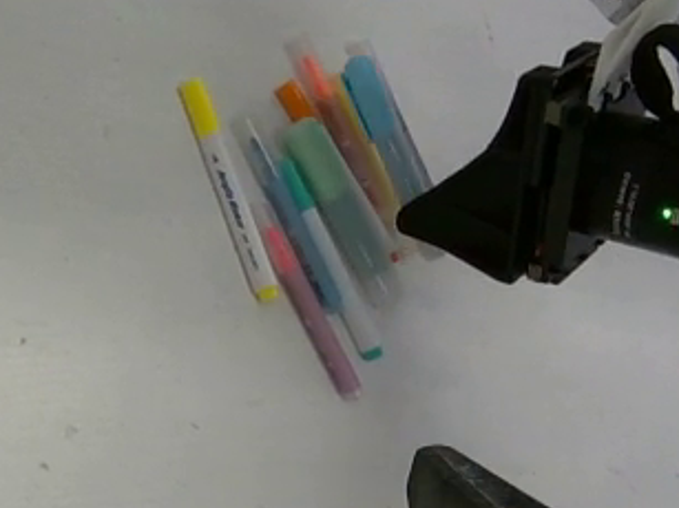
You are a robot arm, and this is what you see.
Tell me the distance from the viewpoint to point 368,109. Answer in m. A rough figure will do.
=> 0.54
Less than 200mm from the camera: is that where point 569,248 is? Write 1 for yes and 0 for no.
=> 0
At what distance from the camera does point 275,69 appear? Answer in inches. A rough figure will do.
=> 20
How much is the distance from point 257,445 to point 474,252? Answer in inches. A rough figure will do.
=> 6
